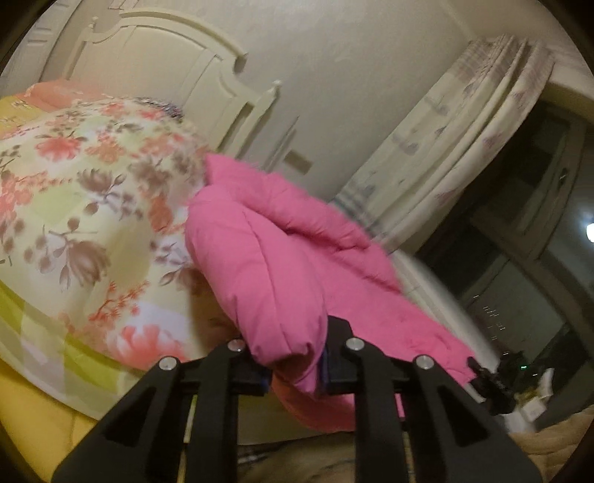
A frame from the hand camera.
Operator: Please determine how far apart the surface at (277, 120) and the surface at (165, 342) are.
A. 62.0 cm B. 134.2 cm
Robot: B. 134.2 cm
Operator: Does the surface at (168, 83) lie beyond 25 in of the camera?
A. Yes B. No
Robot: A. Yes
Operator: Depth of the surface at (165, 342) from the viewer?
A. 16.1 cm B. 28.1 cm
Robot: A. 16.1 cm
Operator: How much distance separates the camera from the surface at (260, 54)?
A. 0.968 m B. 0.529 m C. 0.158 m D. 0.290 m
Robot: A. 0.968 m
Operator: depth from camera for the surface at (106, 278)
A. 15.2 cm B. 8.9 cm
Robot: A. 15.2 cm
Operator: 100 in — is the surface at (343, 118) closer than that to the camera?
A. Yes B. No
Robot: A. Yes
